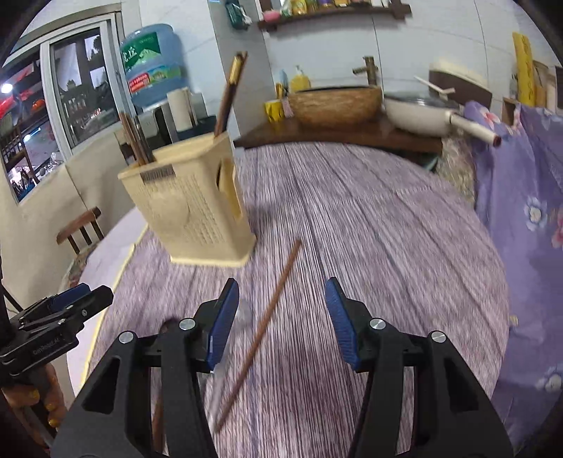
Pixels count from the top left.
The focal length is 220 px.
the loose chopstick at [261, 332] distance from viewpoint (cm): 19
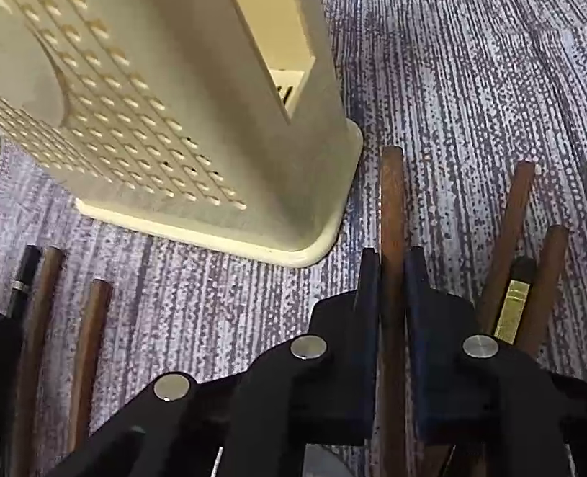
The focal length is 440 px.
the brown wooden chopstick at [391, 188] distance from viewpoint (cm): 14
